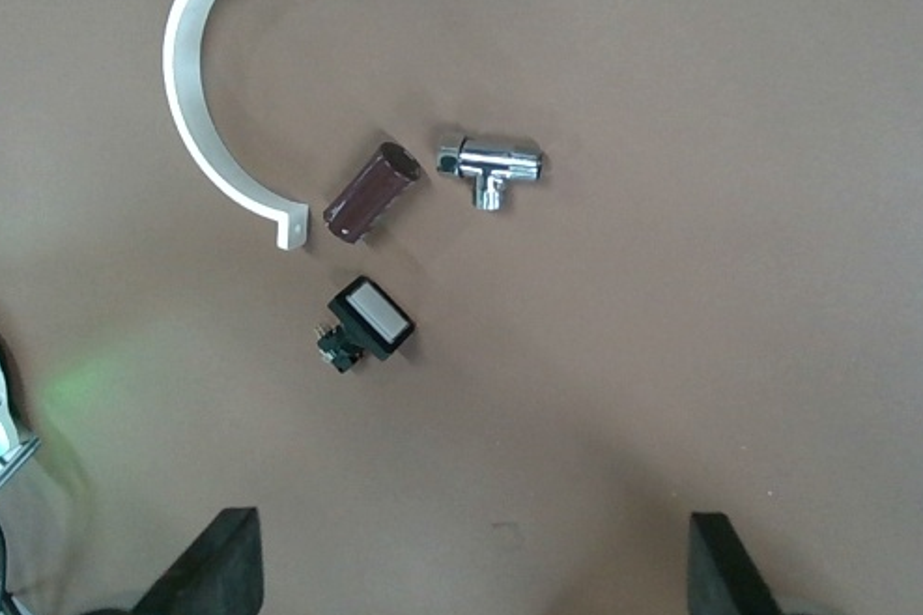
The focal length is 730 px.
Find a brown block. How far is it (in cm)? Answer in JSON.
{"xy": [374, 191], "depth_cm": 42.6}
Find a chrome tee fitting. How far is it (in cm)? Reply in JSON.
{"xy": [490, 167], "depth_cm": 40.7}
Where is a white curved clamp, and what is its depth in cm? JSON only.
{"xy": [197, 64], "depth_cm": 45.0}
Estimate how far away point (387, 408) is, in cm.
50.7
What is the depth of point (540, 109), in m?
0.407
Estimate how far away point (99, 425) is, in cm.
58.9
